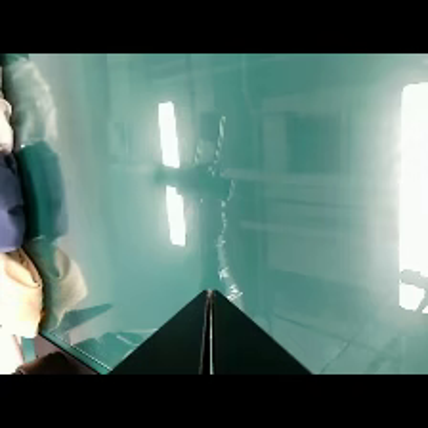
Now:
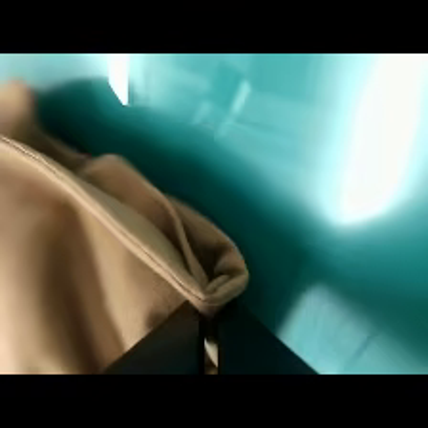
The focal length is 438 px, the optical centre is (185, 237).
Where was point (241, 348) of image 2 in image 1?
on the gripper
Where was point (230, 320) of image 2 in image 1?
on the gripper
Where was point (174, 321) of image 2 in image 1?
on the gripper
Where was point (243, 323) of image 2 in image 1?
on the gripper
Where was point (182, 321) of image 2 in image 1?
on the gripper
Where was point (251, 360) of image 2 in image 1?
on the gripper
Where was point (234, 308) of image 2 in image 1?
on the gripper
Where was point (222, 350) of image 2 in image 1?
on the gripper
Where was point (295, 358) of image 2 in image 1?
on the gripper
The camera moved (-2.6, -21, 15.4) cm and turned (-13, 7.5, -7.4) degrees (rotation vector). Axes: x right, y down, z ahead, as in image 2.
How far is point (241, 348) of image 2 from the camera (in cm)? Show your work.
Same point in image 1: it moves with the camera, so can't triangulate
Depth by eye ≈ 11.8 cm
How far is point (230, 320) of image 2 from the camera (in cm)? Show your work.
Same point in image 1: it moves with the camera, so can't triangulate
Depth by eye ≈ 13.8 cm
